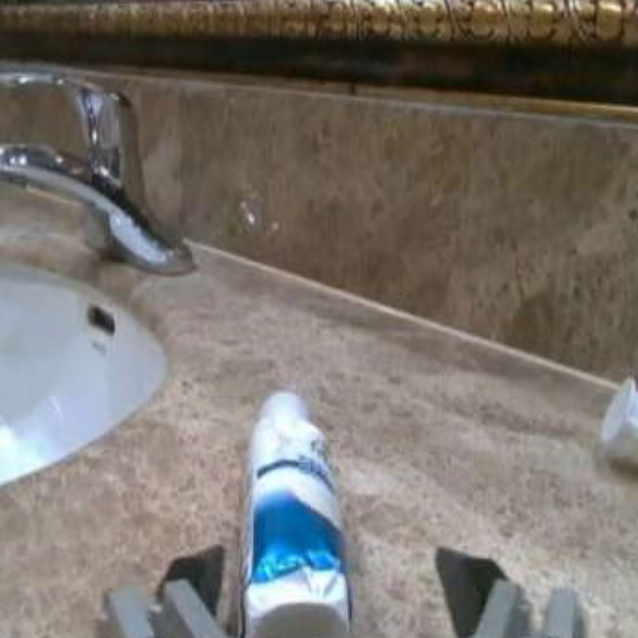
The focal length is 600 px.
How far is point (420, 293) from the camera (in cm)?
46.1
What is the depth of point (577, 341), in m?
0.394
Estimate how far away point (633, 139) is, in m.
0.350
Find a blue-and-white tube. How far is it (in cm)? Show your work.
Location: (291, 509)
Edges: (245, 515), (341, 515)
Apparent span = 341 − 245 = 96 px
Actual span ≈ 3.3 cm
Distance from the camera = focal length × actual span ÷ apparent span = 600 × 3.3 ÷ 96 = 20.6 cm
